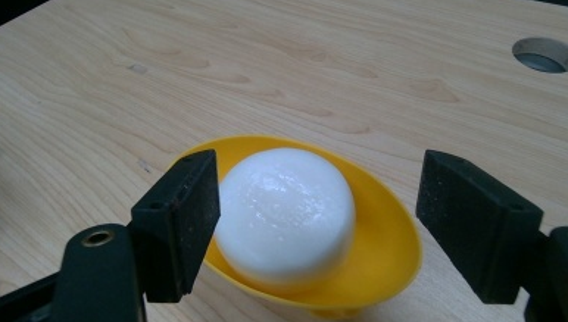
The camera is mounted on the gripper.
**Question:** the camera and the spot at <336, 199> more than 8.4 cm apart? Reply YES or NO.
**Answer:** YES

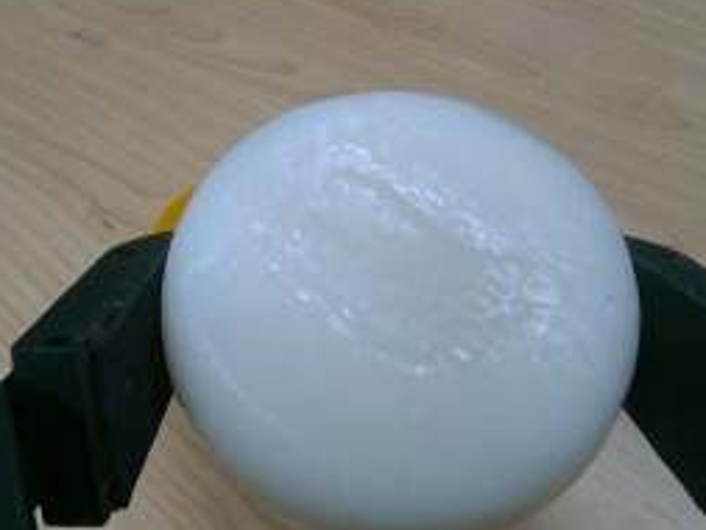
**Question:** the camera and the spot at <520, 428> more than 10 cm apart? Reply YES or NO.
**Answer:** NO

